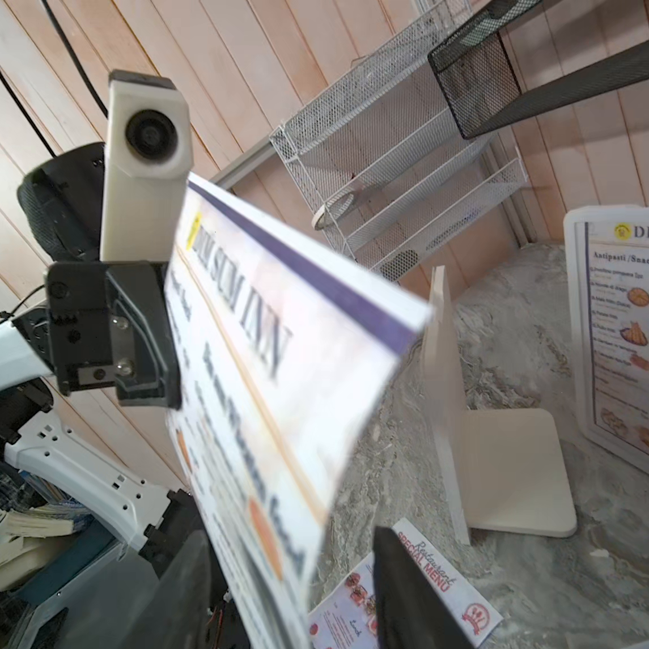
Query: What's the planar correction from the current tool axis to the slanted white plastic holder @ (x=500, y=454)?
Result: 23 cm right / 22 cm down
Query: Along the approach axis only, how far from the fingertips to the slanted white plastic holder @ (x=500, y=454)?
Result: ~27 cm
